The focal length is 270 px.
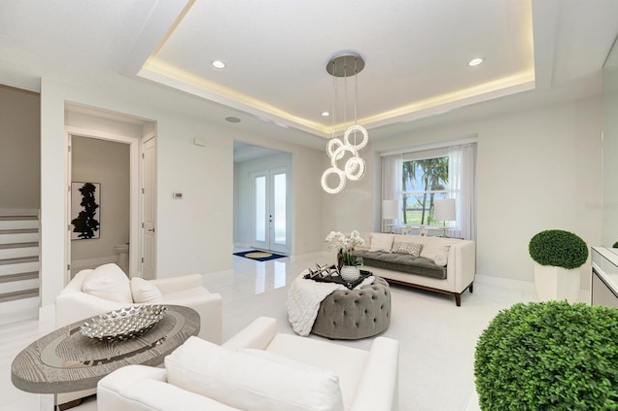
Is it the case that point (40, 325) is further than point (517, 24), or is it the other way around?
point (40, 325)

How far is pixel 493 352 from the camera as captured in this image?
0.84 m

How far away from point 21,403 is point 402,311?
3.50 metres

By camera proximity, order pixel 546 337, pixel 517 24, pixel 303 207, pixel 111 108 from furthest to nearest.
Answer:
pixel 303 207
pixel 111 108
pixel 517 24
pixel 546 337

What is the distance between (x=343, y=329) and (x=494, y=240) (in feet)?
11.3

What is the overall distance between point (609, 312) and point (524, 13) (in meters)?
2.63

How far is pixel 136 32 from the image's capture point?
94.1 inches

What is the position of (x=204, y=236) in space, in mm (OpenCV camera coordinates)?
(-1866, 557, 4744)

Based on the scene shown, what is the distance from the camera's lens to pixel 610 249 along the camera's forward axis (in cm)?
216

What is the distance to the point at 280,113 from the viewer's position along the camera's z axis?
15.7ft

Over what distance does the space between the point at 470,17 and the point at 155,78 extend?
3.39m

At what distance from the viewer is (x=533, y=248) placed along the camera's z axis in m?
3.26

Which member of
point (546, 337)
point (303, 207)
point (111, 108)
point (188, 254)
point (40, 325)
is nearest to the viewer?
point (546, 337)

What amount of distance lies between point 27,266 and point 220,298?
3.50m

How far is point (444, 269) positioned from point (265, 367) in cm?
343

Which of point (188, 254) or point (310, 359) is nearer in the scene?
point (310, 359)

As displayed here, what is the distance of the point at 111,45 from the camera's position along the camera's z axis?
8.42 feet

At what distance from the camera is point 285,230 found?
298 inches

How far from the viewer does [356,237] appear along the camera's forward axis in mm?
3187

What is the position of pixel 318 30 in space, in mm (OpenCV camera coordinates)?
(86, -1646, 2508)

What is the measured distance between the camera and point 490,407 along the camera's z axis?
2.68 ft

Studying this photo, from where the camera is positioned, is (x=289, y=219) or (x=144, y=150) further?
(x=289, y=219)

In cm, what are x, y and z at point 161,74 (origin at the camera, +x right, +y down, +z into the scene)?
(-182, -162, 329)
